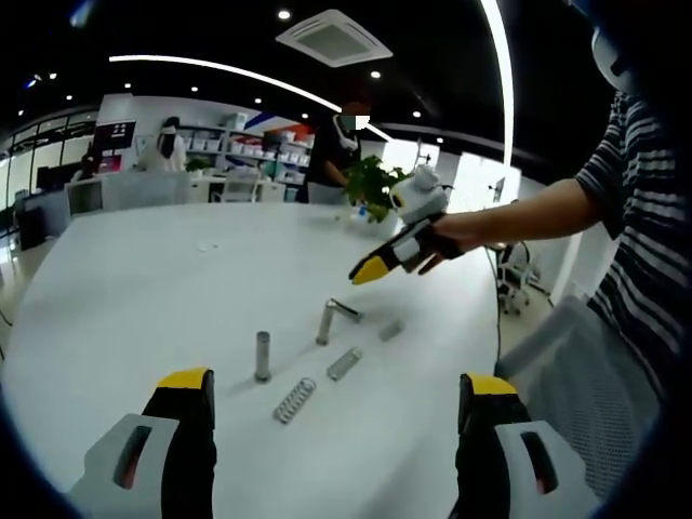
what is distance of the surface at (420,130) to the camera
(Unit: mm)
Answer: 4219
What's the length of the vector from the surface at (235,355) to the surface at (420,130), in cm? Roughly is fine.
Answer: 542
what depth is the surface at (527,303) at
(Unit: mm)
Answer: 2859
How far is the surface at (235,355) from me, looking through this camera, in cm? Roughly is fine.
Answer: 22
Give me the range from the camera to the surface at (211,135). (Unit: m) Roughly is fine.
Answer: 3.48
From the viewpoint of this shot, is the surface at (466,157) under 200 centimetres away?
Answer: No
